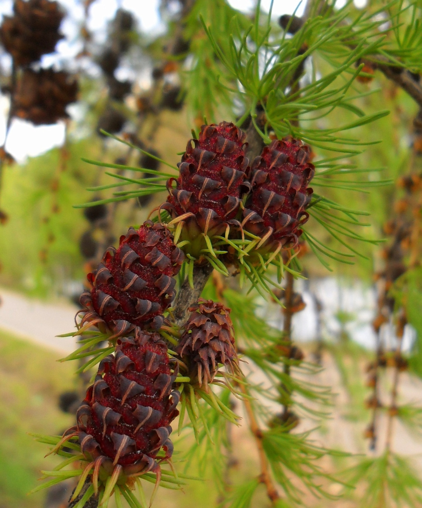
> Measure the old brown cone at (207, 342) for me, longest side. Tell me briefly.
1.7 centimetres or so.
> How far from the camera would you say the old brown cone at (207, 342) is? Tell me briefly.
I'd estimate 13.4 centimetres.
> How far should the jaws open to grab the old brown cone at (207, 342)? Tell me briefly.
About 1.0 centimetres across.
